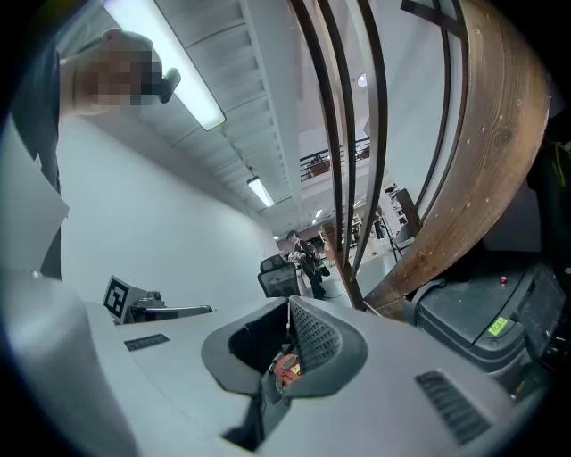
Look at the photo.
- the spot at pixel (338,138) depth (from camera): 0.73 m
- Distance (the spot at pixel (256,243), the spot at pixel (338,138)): 2.59 m
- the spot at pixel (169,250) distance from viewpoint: 0.82 m
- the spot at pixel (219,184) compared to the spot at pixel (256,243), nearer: the spot at pixel (219,184)
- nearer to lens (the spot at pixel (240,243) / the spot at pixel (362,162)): the spot at pixel (240,243)
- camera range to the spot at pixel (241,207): 2.88 m
